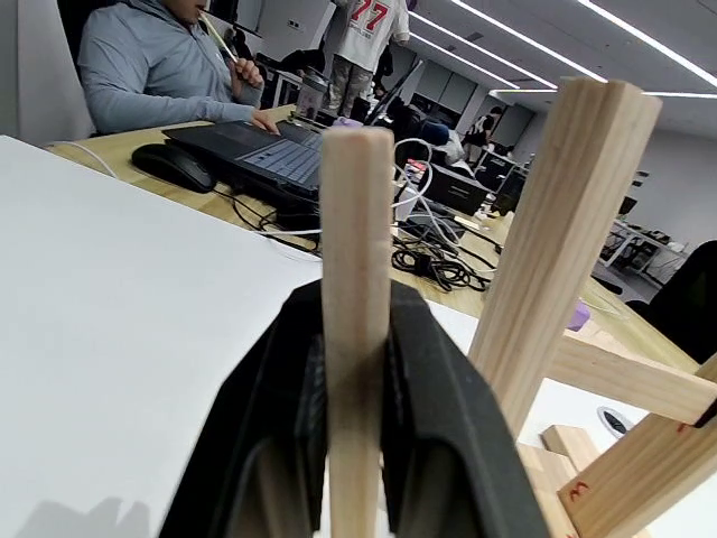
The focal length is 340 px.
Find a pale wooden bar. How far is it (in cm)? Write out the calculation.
Position in the image: (356, 214)
Edges: (324, 331), (387, 333)
Apparent size = √((387 - 324)² + (333 - 331)²) = 63 px
Actual size ≈ 1.2 cm
Distance = focal length × actual size / apparent size = 340 × 1.2 / 63 = 6.5 cm
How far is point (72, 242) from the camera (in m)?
0.297
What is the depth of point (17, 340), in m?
0.207
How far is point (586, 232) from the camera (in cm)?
11.8
